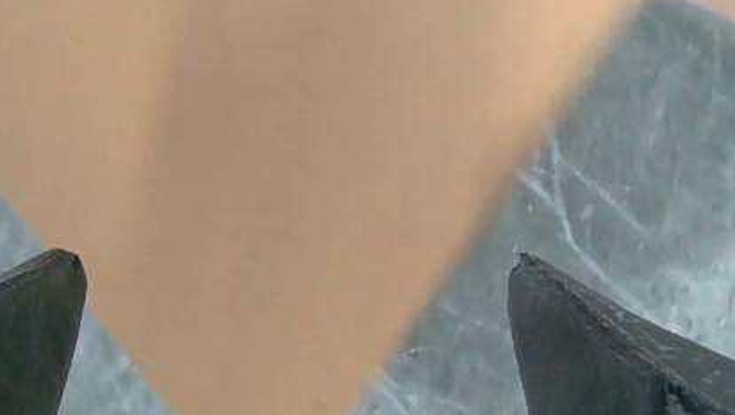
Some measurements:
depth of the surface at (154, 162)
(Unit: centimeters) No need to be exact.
Looks like 29 centimeters.
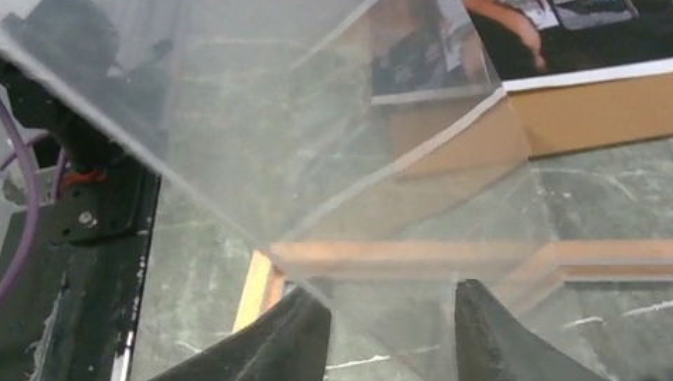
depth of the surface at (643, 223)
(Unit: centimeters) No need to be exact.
Looks like 40 centimeters.
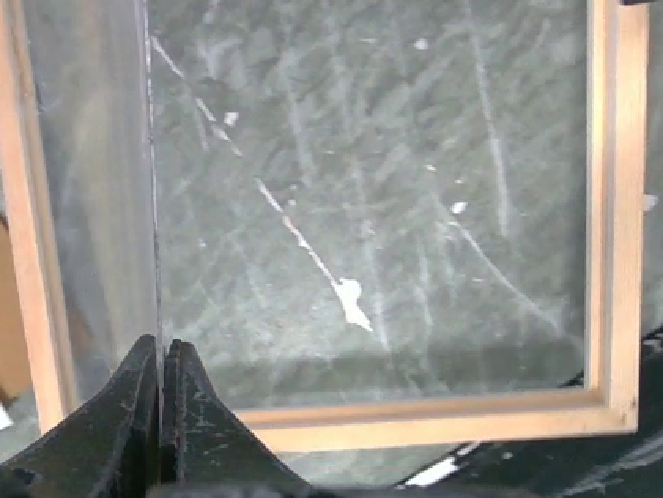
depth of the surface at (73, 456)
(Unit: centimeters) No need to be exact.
Looks like 8 centimeters.
